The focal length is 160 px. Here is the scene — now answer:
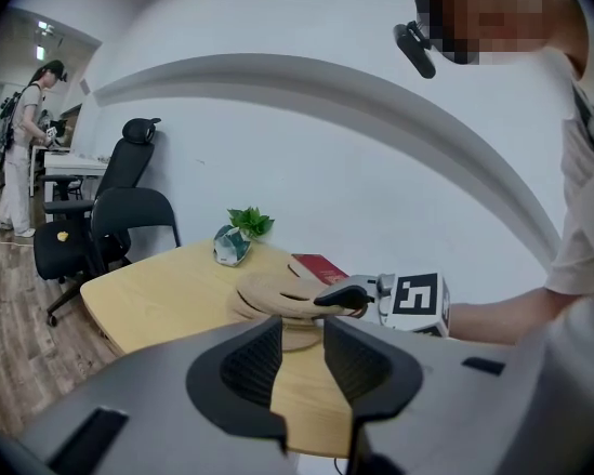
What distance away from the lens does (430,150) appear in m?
0.518

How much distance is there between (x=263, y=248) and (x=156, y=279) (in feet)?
1.384

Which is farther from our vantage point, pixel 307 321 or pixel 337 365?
pixel 307 321

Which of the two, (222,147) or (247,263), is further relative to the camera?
(222,147)

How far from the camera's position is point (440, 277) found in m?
0.146

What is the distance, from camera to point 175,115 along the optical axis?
0.716 metres

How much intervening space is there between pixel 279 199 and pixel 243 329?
646mm

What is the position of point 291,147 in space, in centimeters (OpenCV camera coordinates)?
(-2.5, -38.1, 63.9)

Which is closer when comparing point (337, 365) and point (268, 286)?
point (337, 365)

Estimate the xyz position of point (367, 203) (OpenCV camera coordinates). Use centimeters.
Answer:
(28.5, -13.7, 62.1)

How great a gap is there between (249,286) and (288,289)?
0.084 m

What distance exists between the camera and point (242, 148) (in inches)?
26.84

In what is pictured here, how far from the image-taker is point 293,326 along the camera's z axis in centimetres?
26.3

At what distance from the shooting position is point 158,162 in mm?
796

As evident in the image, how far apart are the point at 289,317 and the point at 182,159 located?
0.981m

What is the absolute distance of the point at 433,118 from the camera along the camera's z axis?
1.386ft

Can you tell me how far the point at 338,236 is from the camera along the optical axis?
67.1 cm

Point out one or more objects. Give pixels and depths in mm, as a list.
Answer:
- lid [273, 295]: 284 mm
